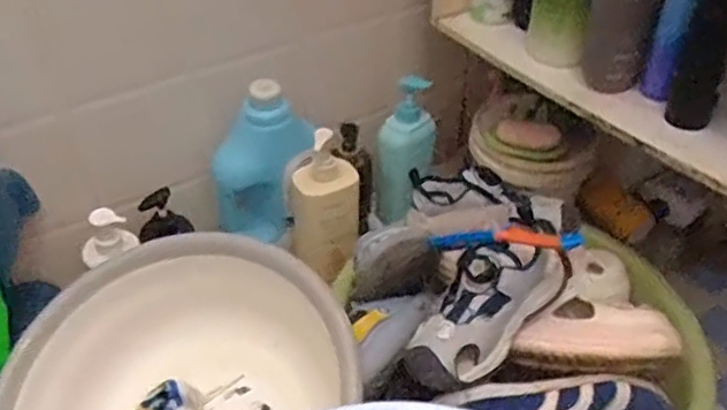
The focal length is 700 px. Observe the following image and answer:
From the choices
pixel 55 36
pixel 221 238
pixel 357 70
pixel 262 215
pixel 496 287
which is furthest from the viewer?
pixel 357 70

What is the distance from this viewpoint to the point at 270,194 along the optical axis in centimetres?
93.8

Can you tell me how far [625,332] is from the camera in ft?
2.256

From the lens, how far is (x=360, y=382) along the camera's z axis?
24.84 inches

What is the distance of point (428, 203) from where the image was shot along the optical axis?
0.803 m

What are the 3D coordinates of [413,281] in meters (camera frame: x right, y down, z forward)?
(0.059, 0.090, 0.823)

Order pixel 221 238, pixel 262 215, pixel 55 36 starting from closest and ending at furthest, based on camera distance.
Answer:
pixel 221 238 < pixel 55 36 < pixel 262 215

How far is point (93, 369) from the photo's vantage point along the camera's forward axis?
2.412 ft

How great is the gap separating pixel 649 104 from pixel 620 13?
0.105m

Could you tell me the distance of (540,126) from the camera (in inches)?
38.27

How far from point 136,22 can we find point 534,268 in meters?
0.545

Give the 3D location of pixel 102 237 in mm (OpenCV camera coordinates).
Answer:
(-315, 40, 847)

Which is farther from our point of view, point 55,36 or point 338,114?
point 338,114

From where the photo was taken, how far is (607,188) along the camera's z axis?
105.2cm

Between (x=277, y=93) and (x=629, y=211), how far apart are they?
0.575 meters

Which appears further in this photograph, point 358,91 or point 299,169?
point 358,91

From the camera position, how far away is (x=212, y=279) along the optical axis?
2.575ft

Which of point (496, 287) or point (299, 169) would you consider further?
point (299, 169)

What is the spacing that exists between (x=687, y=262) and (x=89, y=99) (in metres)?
0.902

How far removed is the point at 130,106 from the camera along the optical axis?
87.0 centimetres

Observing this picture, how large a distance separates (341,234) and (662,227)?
20.86 inches

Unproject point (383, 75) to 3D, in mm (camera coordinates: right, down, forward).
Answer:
(31, -200, 1081)

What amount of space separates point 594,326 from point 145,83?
59.4 cm
